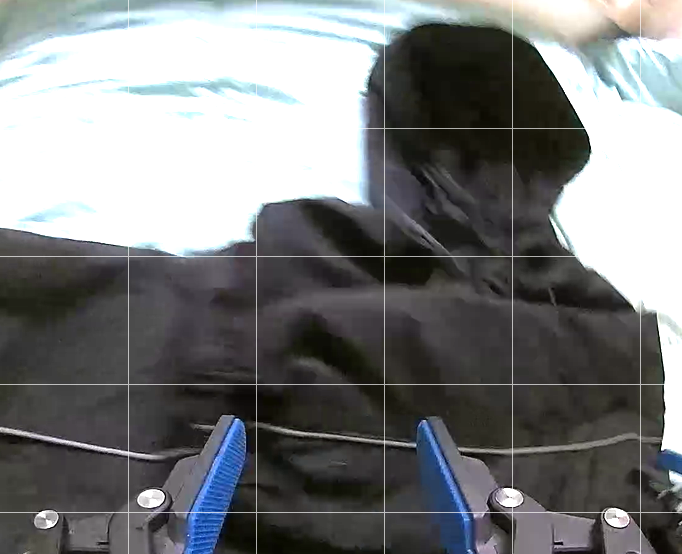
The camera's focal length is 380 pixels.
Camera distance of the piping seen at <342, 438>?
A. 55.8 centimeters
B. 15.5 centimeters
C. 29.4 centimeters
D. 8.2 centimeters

B

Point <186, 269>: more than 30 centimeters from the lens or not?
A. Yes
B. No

B

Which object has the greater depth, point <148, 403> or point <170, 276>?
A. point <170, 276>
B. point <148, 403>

A

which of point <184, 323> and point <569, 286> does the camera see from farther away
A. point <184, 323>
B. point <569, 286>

B

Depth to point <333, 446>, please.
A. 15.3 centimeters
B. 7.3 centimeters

A

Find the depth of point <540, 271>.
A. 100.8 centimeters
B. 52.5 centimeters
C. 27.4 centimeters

C

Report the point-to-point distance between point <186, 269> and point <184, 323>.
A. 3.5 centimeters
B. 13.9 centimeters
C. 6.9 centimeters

A

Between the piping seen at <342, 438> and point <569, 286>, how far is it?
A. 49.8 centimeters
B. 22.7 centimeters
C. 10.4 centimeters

B

